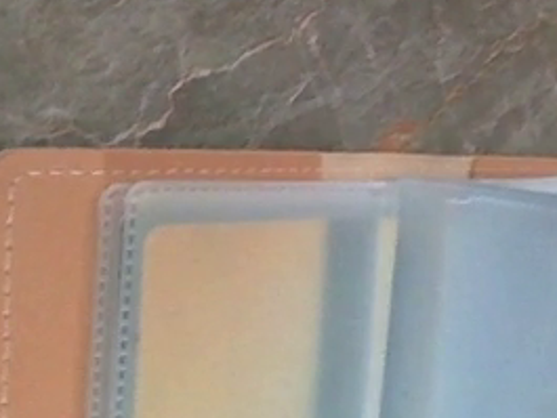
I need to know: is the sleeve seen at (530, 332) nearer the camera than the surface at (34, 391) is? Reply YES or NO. NO
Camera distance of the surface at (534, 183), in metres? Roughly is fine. about 0.19 metres
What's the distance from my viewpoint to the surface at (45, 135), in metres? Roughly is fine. about 0.12 metres
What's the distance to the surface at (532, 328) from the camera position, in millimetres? about 134 millimetres
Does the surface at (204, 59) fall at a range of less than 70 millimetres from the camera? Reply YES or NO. NO
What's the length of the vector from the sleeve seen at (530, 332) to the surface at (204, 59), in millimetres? about 70 millimetres
